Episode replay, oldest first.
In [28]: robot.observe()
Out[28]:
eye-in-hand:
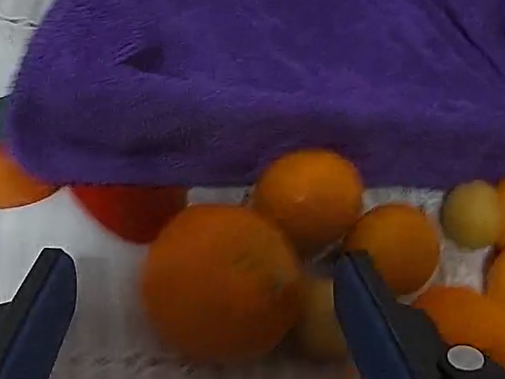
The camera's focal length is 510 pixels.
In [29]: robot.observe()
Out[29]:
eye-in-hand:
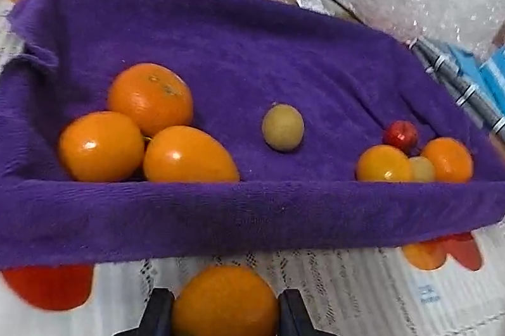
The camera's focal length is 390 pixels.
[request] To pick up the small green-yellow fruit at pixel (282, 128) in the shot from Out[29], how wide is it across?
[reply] 0.024 meters
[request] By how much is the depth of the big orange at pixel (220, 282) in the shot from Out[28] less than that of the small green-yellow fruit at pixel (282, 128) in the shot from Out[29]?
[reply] 0.092 meters
